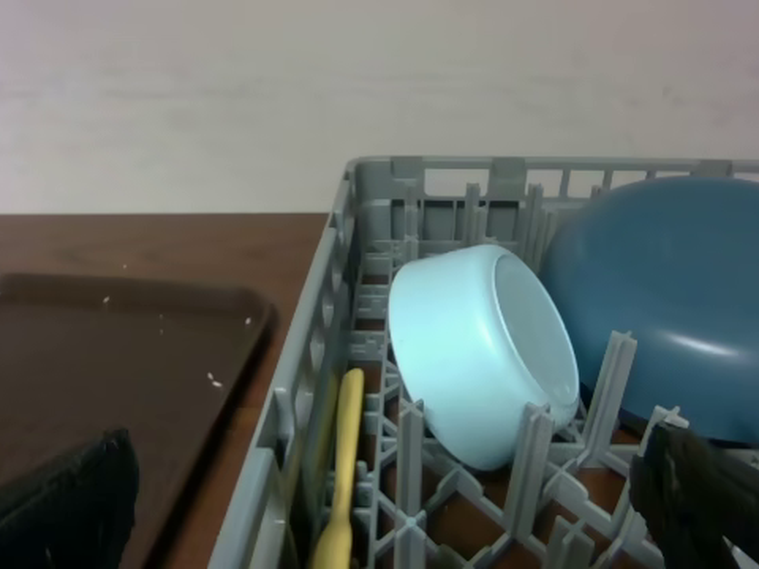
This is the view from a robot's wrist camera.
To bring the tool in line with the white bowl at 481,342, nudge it right.
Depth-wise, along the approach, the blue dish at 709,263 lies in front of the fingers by 8 inches.
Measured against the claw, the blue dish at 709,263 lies right.
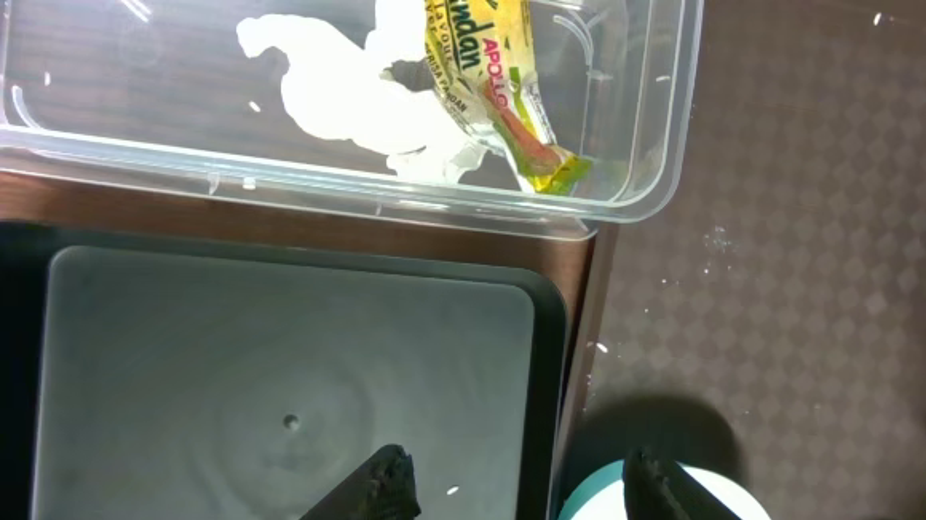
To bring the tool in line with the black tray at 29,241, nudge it left.
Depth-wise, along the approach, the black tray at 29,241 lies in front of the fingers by 6 inches.
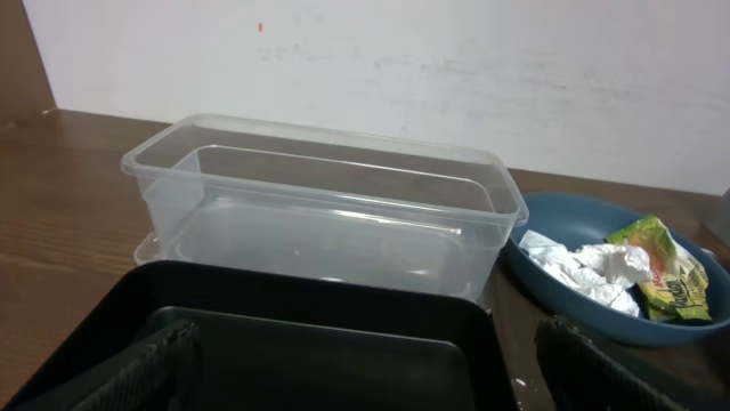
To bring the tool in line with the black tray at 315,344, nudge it left.
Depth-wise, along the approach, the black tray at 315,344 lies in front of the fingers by 5 inches.
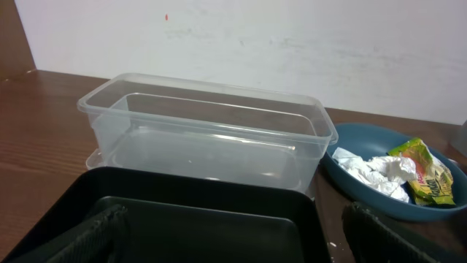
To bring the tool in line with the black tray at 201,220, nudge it left.
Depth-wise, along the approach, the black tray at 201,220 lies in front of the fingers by 5 inches.
